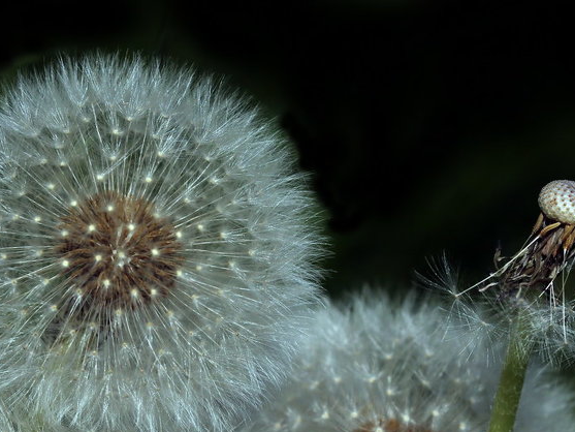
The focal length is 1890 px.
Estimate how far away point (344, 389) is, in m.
0.237
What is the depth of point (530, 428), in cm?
23.7
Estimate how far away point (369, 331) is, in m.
0.245
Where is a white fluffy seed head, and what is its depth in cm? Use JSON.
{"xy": [123, 246], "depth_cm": 21.2}
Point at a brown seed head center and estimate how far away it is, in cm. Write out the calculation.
Pixel: (115, 259)
Edge pixels: (55, 335), (153, 205)
Apparent size = sqrt((153 - 55)^2 + (335 - 205)^2) = 163 px
Actual size ≈ 1.8 cm
Distance from the camera = focal length * actual size / apparent size = 1890 * 1.8 / 163 = 20.9 cm
